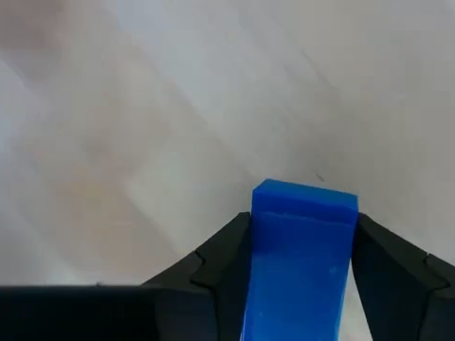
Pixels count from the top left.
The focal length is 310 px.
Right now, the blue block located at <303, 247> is 1.2 cm from the gripper tips.
